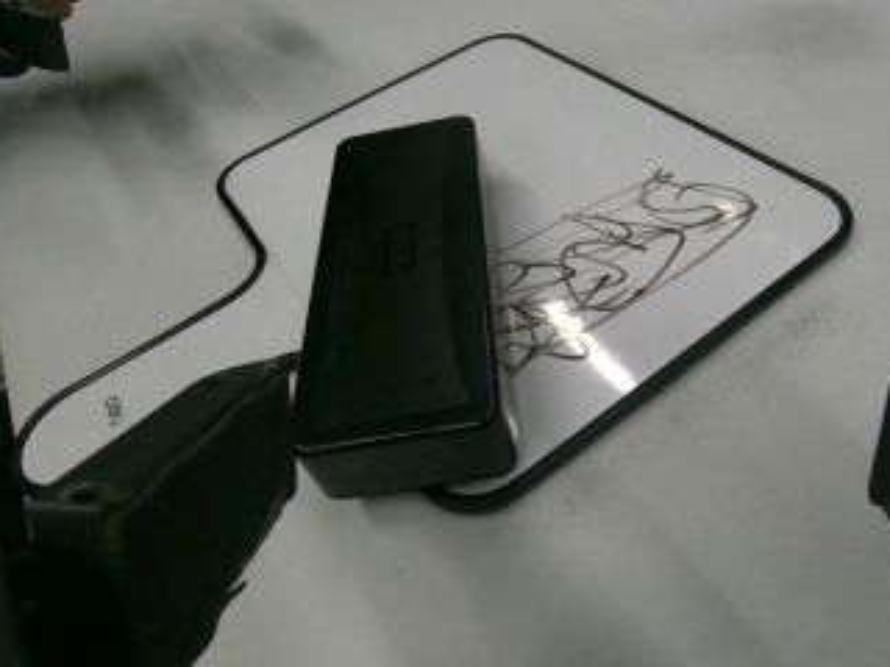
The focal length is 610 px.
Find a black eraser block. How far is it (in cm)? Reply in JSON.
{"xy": [401, 298], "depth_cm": 15.7}
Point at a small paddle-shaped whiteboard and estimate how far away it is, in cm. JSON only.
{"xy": [707, 179], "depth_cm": 21.2}
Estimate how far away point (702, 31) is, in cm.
28.3
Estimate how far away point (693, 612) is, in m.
0.130
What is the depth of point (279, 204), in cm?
24.4
